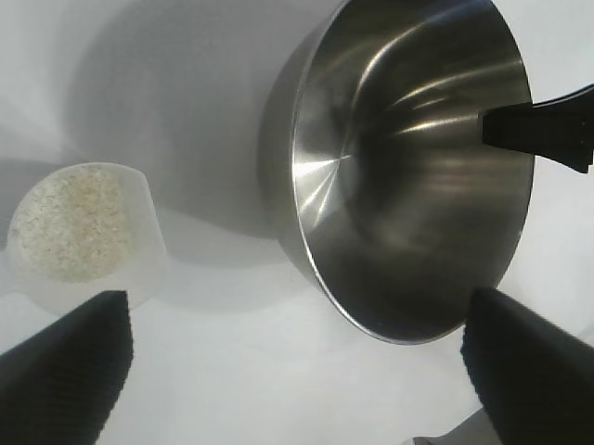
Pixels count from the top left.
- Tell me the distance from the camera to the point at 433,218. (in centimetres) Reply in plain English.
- In this image, the depth of the point at 433,218 is roughly 33.9 cm.
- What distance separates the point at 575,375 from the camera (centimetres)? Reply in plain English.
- Looking through the camera, the point at 575,375 is about 8.1 cm away.
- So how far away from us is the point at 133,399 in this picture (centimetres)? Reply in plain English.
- The estimated depth of the point at 133,399 from the camera is 31.5 cm.
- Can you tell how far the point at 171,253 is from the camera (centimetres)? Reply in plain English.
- The estimated depth of the point at 171,253 from the camera is 31.9 cm.
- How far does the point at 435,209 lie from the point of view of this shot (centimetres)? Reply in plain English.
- Seen from the camera, the point at 435,209 lies at a depth of 34.0 cm.
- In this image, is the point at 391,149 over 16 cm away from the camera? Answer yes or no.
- yes
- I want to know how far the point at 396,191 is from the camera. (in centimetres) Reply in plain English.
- From the lens, the point at 396,191 is about 35.0 cm away.
